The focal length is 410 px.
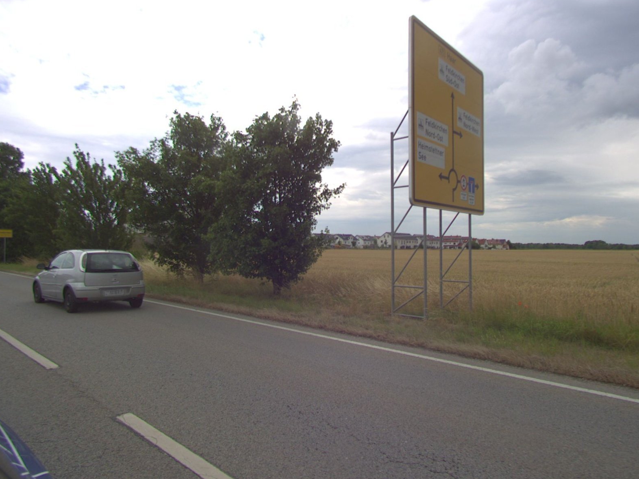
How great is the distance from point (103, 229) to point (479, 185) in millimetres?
19447

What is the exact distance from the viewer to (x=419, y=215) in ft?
25.9

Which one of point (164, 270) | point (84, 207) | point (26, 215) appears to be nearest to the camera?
point (164, 270)

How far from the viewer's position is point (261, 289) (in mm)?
14809

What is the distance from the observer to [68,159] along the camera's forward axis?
72.3ft

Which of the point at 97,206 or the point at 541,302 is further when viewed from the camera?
the point at 97,206

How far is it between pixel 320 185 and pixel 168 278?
6335mm

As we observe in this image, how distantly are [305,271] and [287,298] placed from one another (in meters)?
0.92

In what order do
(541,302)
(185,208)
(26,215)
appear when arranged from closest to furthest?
(541,302) < (185,208) < (26,215)

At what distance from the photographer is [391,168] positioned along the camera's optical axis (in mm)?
8416

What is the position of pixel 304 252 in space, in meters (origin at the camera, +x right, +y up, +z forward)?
(-0.44, -0.36, 11.76)

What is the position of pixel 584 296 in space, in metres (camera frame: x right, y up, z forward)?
(6.70, -1.41, 10.10)

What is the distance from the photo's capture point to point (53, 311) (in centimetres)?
941

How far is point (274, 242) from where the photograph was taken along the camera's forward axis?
1138 cm

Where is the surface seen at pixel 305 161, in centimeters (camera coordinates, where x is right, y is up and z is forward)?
(-39, 218, 1173)

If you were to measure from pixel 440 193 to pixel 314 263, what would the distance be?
14.0 ft

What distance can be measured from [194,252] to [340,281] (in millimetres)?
5617

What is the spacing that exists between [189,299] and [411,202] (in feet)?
22.1

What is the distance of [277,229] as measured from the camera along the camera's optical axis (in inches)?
468

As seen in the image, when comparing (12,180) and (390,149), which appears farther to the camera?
(12,180)

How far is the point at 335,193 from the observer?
12791 millimetres

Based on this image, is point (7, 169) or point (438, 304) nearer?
point (438, 304)

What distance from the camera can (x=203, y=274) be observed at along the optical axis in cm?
1668
